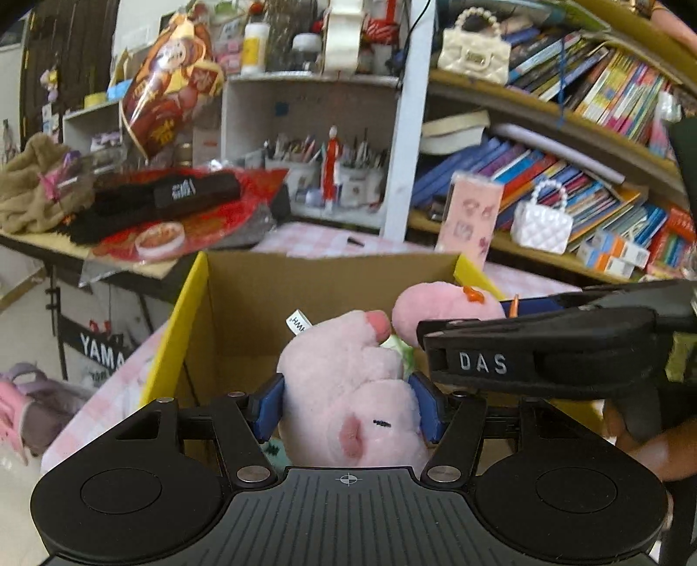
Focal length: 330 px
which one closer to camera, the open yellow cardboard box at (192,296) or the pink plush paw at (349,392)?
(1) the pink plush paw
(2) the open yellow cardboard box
(1)
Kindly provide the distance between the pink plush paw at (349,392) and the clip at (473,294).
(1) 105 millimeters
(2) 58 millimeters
(1)
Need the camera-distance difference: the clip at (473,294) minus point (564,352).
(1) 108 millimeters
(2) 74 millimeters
(1)
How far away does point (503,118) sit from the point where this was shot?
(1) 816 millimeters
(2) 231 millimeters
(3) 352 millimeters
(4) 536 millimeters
(4)
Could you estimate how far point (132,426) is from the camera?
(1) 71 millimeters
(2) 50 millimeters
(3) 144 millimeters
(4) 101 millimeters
(1)
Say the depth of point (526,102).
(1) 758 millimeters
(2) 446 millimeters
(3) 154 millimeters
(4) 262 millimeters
(2)
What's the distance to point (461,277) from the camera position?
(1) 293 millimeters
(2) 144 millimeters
(1)
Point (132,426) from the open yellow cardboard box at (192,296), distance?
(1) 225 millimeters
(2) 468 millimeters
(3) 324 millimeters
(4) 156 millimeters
(4)
